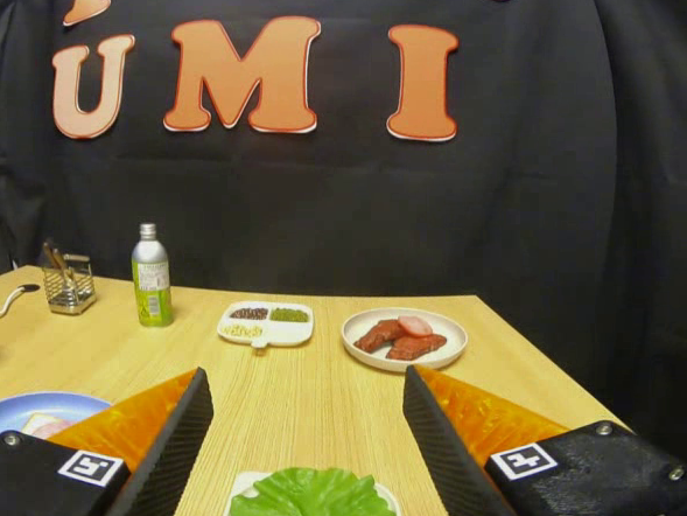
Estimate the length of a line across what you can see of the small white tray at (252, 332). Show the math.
Real size ≈ 16.5 cm
Edge pixels: (218, 324), (313, 324)
Apparent size = 313 − 218 = 95 px
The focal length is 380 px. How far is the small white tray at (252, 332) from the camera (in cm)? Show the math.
Distance = focal length × real size / apparent size = 380 × 16.5 / 95 = 66.0 cm
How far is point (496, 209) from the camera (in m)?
0.810
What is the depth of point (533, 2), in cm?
69.8
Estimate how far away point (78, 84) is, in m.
0.893
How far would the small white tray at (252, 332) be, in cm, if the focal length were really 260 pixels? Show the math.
Distance = focal length × real size / apparent size = 260 × 16.5 / 95 = 45.2 cm
